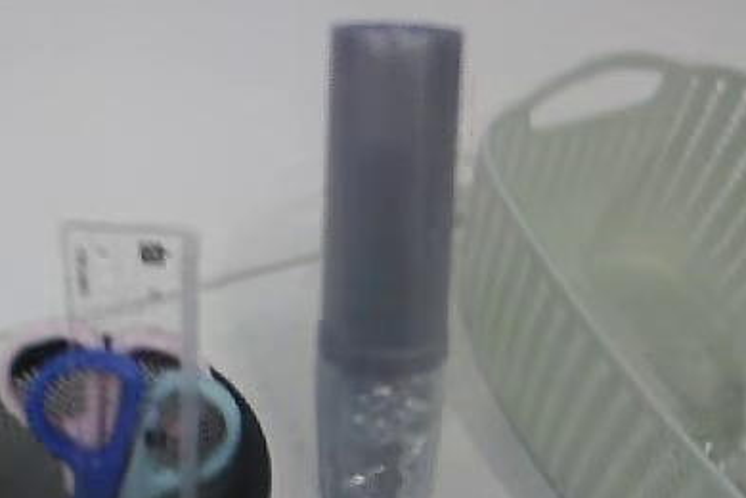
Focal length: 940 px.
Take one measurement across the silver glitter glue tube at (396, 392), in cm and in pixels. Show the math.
True span ≈ 1.3 cm
Edge pixels: (318, 389), (440, 394)
Apparent span = √((440 - 318)² + (394 - 389)²) = 122 px
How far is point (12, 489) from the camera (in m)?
0.27
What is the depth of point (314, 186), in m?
0.44
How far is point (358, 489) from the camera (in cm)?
10.1
